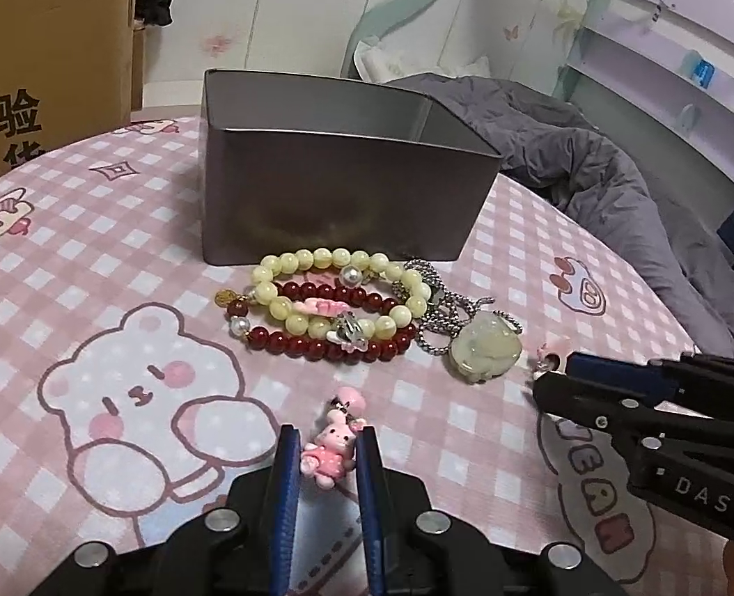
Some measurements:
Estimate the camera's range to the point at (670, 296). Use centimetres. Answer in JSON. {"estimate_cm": 63.4}
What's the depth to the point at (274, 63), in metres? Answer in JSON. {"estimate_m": 1.399}
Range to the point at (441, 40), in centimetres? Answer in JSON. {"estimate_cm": 153.9}
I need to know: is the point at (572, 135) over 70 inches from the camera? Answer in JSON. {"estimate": false}
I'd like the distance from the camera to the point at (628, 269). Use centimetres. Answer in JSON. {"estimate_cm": 32.5}
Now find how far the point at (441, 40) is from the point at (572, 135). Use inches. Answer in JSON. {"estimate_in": 33.4}
